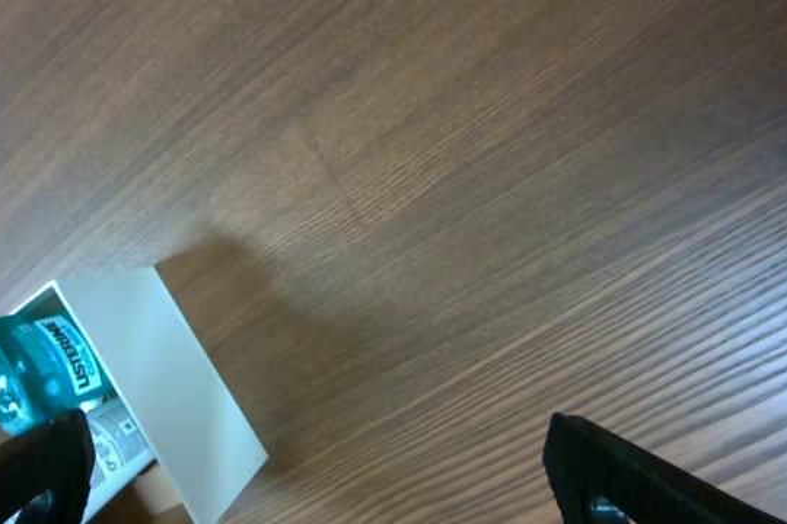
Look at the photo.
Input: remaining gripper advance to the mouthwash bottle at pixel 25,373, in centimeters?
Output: Roughly 14.6 centimeters.
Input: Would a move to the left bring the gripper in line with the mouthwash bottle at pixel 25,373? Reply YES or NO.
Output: YES.
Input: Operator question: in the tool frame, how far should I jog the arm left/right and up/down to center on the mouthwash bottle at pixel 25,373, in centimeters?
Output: Left 17.8 centimeters, down 10.1 centimeters.
